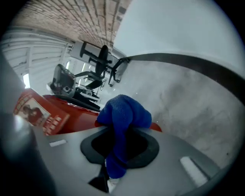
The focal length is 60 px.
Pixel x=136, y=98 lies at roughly 418 millimetres from the camera.
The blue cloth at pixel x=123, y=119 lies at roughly 87 millimetres from the camera.
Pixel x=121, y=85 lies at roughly 802 millimetres from the camera.
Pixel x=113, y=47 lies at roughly 686 millimetres from the camera.
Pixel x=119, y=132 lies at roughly 87 millimetres from the camera.
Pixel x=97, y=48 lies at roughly 1228 millimetres from the camera.
